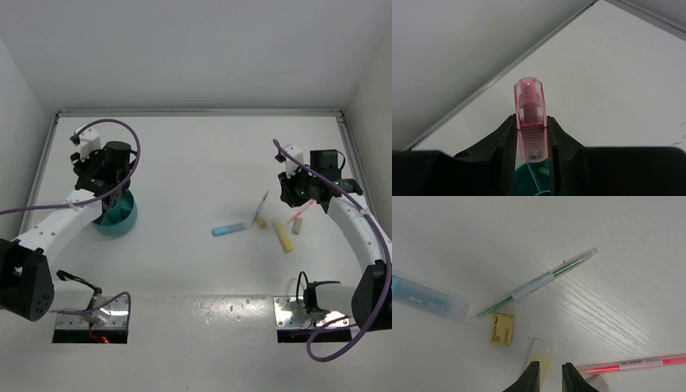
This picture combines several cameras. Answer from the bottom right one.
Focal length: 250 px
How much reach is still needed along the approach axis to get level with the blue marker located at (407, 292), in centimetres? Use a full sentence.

Only counting the approach direction, the blue marker located at (407, 292) is forward of the fingertip plane by 11.6 cm.

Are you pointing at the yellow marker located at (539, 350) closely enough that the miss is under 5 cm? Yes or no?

No.

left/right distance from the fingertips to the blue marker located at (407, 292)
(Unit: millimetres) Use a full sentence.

The off-center distance of the blue marker located at (407, 292) from the gripper centerline is 147 mm to the left.

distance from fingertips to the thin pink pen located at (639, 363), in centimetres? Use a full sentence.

The Euclidean distance from the gripper fingertips to the thin pink pen located at (639, 363) is 16.0 cm.

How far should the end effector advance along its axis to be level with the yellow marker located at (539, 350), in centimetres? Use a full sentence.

The forward offset of the yellow marker located at (539, 350) from the gripper's fingertips along the tool axis is 8.3 cm.

